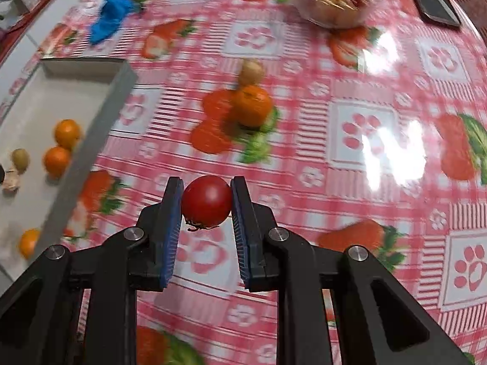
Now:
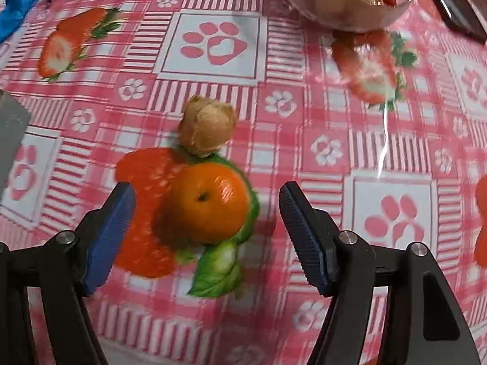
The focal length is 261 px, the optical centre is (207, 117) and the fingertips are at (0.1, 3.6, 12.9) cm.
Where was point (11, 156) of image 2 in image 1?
[124, 101]
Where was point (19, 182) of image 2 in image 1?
[130, 114]
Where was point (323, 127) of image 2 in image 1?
[317, 78]
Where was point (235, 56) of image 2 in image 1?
[267, 44]
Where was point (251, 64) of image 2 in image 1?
[276, 48]
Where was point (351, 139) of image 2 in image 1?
[334, 84]
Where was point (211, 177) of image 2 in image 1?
[252, 90]
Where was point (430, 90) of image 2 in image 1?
[396, 60]
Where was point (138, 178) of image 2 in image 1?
[212, 103]
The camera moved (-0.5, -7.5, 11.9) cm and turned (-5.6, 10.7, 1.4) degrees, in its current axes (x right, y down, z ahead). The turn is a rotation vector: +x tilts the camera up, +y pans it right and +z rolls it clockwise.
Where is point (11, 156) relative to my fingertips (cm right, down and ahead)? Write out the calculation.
Same point in image 1: (124, 101)
Lens distortion: too large to triangulate
Estimated depth ~ 15.4 cm
Right of the camera ~ -14.7 cm
Down from the camera ~ 2.9 cm
From the fingertips = (right, down, depth) - fingertips = (-14.7, 2.9, 15.4) - (0.1, 3.6, 12.9) = (-14.8, -0.7, 2.5) cm
Would closing now pinch that exact spot? no
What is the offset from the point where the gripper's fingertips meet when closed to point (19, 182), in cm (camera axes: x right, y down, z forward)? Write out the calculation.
Same point in image 1: (130, 114)
Lens distortion: too large to triangulate
Estimated depth ~ 14.9 cm
Right of the camera ~ -13.6 cm
Down from the camera ~ 4.7 cm
From the fingertips = (right, down, depth) - fingertips = (-13.6, 4.7, 14.9) - (0.1, 3.6, 12.9) = (-13.7, 1.1, 2.0) cm
Would closing now pinch that exact spot? no
